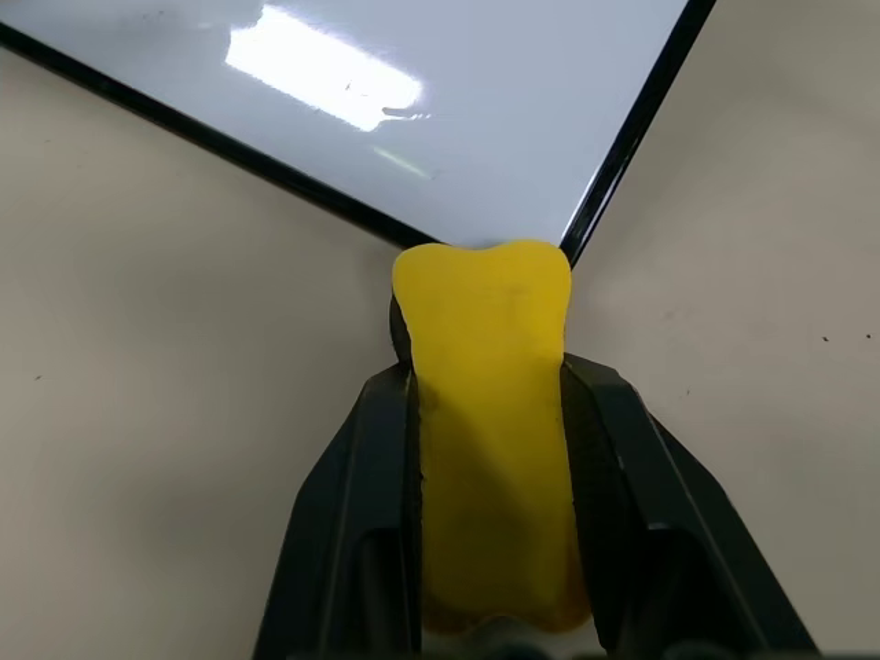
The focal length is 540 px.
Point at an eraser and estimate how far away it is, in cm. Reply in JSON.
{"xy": [488, 411], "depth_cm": 8.8}
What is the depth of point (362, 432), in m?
0.072
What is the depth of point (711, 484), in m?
0.066
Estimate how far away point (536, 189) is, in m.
0.105
